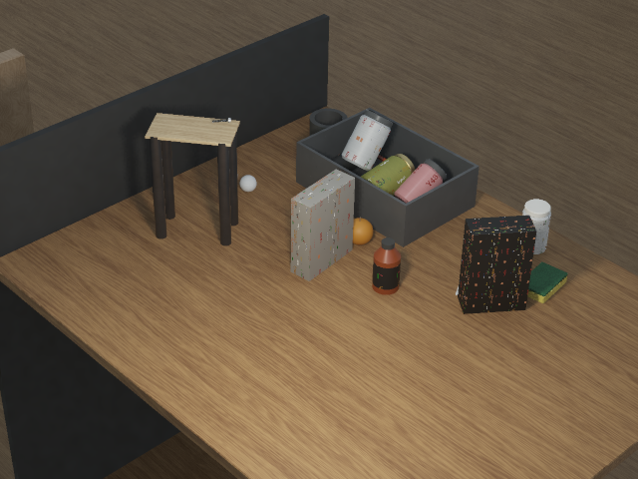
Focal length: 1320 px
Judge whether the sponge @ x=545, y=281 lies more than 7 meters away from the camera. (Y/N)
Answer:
N
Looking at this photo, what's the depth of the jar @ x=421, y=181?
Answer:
About 3.20 meters
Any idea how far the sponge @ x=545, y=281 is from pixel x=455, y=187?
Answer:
About 0.35 meters
